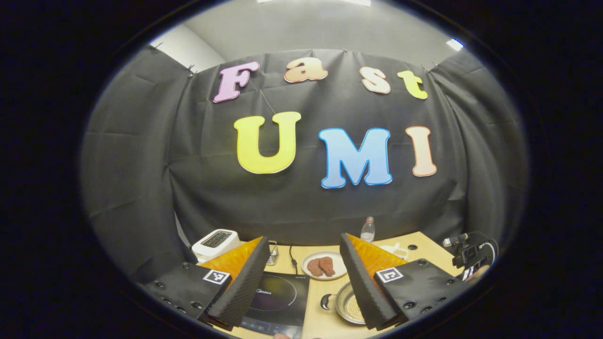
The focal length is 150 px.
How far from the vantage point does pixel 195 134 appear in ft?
2.395

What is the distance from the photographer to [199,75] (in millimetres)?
747

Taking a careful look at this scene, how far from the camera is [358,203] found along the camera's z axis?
0.687 meters

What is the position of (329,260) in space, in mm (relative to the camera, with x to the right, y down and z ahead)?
(122, 454, 552)

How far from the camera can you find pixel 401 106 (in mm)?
650

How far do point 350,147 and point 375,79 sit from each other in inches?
21.55

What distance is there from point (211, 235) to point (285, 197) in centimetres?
42.7

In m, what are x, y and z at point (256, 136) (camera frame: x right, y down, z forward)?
(-0.228, -0.197, 0.711)

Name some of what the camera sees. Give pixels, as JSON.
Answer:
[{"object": "cooktop", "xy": [278, 301]}, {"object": "pot", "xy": [349, 306]}]

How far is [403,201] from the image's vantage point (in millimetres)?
656

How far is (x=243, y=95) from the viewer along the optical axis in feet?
2.381

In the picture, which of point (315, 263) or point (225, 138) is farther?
point (225, 138)

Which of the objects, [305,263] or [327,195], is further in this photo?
[327,195]

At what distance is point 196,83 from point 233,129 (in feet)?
2.216

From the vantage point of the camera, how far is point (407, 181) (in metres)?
0.649

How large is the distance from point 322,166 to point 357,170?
0.552 ft

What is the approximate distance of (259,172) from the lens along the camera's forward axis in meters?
0.717
